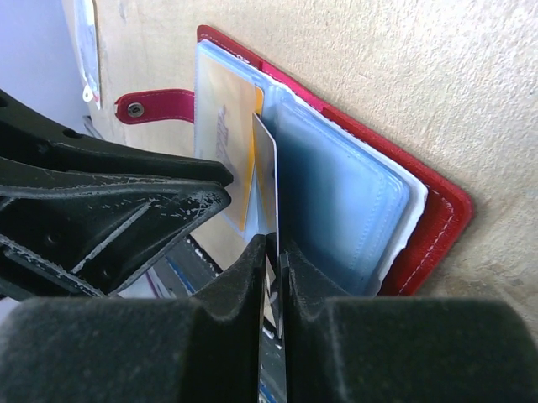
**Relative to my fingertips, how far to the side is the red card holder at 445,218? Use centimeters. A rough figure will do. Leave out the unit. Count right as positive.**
5

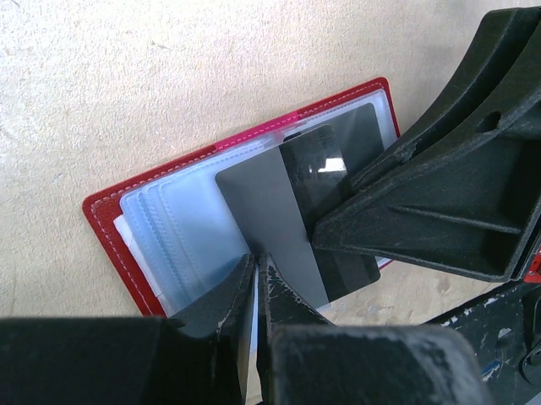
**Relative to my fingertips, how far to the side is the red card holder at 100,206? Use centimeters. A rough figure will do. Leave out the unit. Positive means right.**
-6

